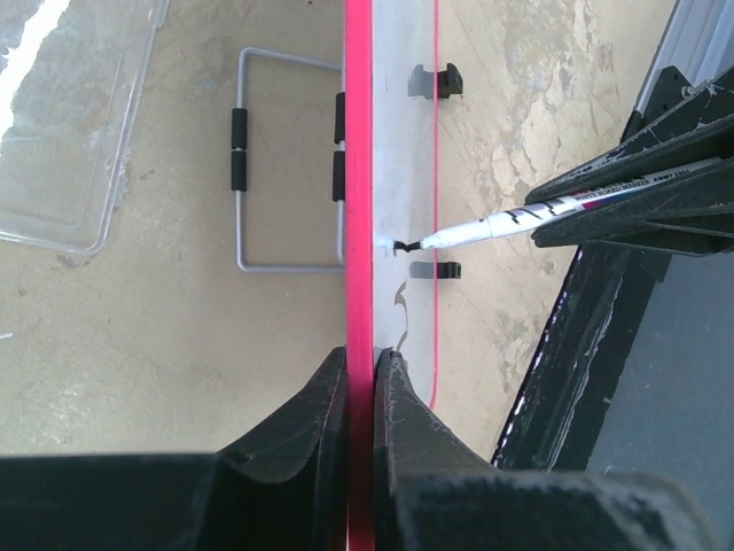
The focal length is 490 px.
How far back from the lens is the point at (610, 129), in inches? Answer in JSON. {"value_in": 19.4}
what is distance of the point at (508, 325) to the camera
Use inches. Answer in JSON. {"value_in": 17.5}
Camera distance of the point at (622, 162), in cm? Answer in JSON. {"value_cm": 17.1}
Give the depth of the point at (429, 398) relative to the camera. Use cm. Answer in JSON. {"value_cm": 40.3}
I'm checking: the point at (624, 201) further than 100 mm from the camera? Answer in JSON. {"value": true}
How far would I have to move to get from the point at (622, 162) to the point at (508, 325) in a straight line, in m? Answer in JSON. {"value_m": 0.288}
